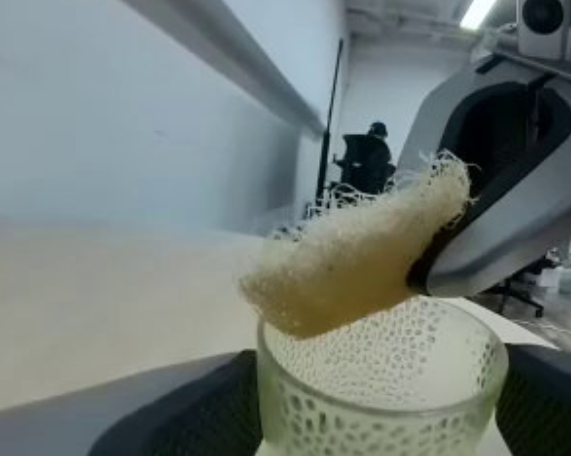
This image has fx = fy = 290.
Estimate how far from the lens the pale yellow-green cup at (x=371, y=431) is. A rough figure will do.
5 centimetres
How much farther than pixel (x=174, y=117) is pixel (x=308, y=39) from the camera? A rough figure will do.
83 centimetres
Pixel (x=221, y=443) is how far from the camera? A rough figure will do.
6 centimetres
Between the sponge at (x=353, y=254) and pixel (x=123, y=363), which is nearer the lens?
the sponge at (x=353, y=254)
